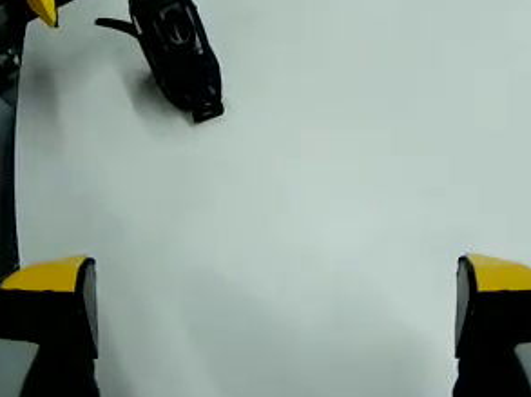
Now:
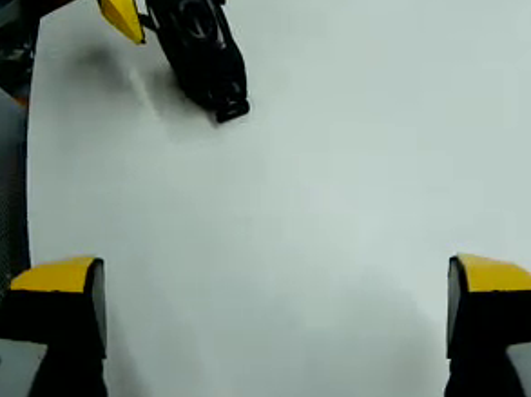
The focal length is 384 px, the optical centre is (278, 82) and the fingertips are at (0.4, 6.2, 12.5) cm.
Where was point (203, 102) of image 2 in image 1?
[181, 104]
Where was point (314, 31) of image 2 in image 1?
[288, 38]
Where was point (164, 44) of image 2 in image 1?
[145, 50]
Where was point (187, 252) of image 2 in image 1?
[169, 248]
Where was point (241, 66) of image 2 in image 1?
[217, 70]
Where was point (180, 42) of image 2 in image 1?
[161, 48]
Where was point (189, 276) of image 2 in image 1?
[172, 271]
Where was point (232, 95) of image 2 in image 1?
[208, 97]
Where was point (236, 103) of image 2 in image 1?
[211, 105]
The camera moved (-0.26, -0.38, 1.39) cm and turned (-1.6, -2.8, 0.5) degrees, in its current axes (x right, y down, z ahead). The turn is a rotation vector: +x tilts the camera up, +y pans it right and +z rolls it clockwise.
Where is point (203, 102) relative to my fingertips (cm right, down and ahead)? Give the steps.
Match in image 1: (181, 104)
Lens distortion: small
Without the rotation = (181, 104) rotated by (1.6, 2.8, -0.5) degrees = (201, 94)
Disparity in y = 94 - 102 = -8 px, too small to triangulate
Estimated depth ≈ 26.7 cm
Right of the camera = (x - centre x) * depth / focal length = (203 - 278) * 26.7 / 384 = -5.2 cm
Down from the camera = (y - centre y) * depth / focal length = (102 - 82) * 26.7 / 384 = 1.4 cm
From the fingertips = (right, down, depth) - fingertips = (-5.2, 1.4, 26.7) - (0.4, 6.2, 12.5) = (-5.6, -4.8, 14.2) cm
Between the fingers? no
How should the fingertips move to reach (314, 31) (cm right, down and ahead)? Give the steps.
Match in image 1: (288, 38)
Lens distortion: small
Without the rotation = (288, 38) rotated by (1.6, 2.8, -0.5) degrees = (306, 27)
Disparity in x = 306 - 314 = -8 px, too small to triangulate
Estimated depth ≈ 32.9 cm
Right of the camera = (x - centre x) * depth / focal length = (314 - 278) * 32.9 / 384 = 3.1 cm
Down from the camera = (y - centre y) * depth / focal length = (31 - 82) * 32.9 / 384 = -4.4 cm
From the fingertips = (right, down, depth) - fingertips = (3.1, -4.4, 32.9) - (0.4, 6.2, 12.5) = (2.7, -10.6, 20.4) cm
Between the fingers? no
